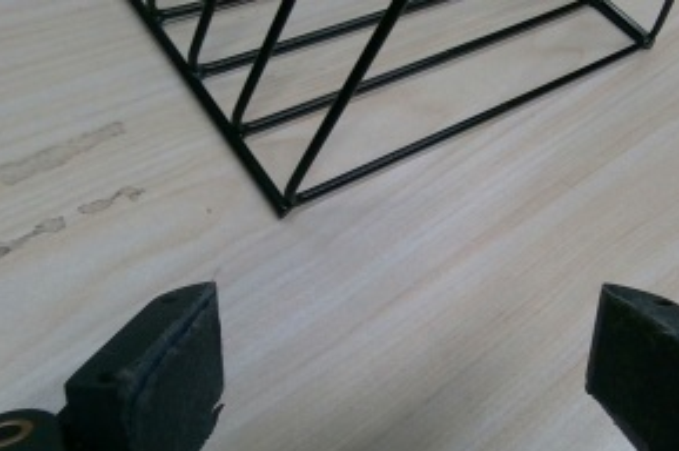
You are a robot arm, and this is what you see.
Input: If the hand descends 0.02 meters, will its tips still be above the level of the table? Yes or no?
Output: yes
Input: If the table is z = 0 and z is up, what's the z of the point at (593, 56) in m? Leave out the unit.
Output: 0.000
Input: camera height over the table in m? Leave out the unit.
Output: 0.136
